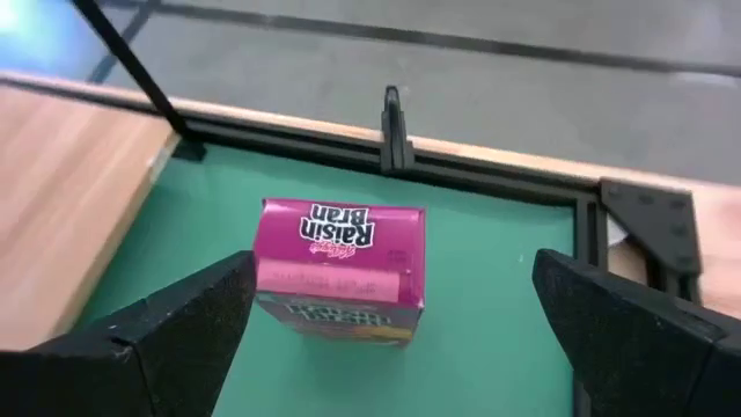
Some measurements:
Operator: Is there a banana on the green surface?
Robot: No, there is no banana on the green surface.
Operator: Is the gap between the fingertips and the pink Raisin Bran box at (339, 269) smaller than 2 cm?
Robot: no
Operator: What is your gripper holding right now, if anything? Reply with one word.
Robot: Nothing
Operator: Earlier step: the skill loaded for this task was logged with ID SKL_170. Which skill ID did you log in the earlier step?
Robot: The skill ID logged earlier was SKL_170.
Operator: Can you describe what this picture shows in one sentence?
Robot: A small purple-pink Raisin Bran box stands on a green surface with black edging, between two dark gripper fingers.
